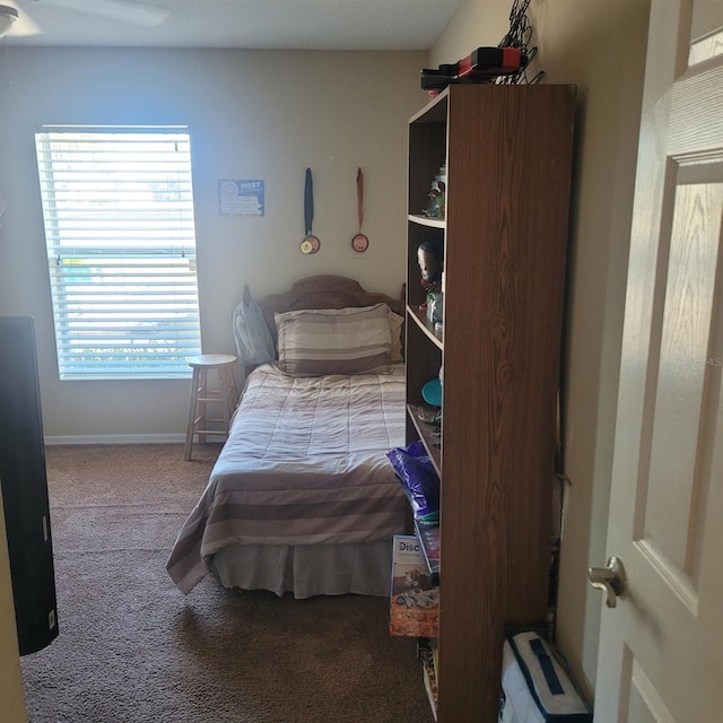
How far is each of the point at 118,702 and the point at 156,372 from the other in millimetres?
2558

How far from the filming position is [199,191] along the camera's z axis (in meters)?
4.25

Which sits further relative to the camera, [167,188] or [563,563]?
[167,188]

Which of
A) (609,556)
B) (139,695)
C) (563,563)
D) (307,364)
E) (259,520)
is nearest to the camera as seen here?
(609,556)

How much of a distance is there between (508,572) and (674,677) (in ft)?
2.98

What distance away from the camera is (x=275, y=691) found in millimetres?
2254

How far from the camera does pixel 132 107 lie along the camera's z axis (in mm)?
4121

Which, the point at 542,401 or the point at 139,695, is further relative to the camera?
the point at 139,695

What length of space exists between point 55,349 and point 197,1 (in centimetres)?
234

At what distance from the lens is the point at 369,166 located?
13.9 feet

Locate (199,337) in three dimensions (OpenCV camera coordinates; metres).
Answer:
(-1.06, -0.16, 4.46)

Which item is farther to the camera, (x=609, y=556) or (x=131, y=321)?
(x=131, y=321)

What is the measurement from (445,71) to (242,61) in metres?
2.49

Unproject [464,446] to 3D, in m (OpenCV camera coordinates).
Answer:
(0.27, 0.22, 1.80)

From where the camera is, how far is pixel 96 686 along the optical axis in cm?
228

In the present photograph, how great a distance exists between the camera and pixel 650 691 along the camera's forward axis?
1056mm

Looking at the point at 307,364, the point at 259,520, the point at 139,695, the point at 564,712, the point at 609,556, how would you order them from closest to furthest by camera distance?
the point at 609,556, the point at 564,712, the point at 139,695, the point at 259,520, the point at 307,364

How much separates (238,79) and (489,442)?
319 cm

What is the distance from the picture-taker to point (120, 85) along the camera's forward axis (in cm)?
409

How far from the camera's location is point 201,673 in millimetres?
2332

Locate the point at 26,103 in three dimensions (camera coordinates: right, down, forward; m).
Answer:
(-2.00, -1.54, 4.09)

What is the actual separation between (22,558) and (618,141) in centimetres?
139

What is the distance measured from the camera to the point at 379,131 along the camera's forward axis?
13.8 ft
